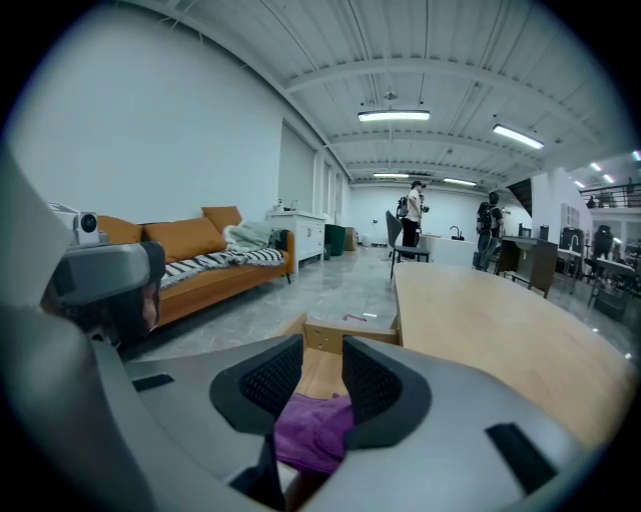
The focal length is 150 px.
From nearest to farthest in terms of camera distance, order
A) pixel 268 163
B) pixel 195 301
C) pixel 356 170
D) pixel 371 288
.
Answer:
pixel 195 301, pixel 371 288, pixel 268 163, pixel 356 170

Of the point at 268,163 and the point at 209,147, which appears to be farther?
the point at 268,163

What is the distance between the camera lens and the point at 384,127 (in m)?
2.461

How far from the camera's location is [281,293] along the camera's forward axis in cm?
134.3

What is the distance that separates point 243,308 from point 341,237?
99.23 inches

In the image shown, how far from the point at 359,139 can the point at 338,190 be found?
1.790 metres

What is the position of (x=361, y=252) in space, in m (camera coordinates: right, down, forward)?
(1.085, -0.220, 3.987)

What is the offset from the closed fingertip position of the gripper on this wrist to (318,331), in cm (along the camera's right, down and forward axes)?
(0.4, 8.7, 17.6)

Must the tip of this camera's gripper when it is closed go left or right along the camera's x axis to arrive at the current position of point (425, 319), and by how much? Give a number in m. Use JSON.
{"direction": "right", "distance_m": 0.166}

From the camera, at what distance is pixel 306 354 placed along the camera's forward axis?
0.947 feet

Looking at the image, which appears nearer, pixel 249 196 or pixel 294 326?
pixel 294 326

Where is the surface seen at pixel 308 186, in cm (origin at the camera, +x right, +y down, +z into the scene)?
(-26.7, -169.0, 322.7)

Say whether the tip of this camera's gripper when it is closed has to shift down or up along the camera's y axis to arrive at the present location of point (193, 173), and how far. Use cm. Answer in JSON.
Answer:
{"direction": "up", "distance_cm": 83.6}

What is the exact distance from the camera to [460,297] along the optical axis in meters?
0.254

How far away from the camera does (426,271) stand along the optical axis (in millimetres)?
460

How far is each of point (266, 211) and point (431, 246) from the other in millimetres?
2743

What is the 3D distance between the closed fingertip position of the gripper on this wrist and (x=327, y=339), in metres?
0.203

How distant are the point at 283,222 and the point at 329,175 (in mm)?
2965

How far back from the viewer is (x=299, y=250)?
199.2 centimetres

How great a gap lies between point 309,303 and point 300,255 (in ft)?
3.195

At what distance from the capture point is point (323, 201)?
374.3 centimetres

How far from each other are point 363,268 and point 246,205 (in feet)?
6.119

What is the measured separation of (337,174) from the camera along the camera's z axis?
4.390 m

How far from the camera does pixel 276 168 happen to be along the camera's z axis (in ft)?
6.564

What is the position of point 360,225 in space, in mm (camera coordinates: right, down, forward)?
(1364, -1223, 5079)

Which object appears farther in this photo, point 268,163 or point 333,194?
point 333,194

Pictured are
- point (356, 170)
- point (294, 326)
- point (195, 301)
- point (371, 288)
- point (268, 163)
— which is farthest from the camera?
point (356, 170)
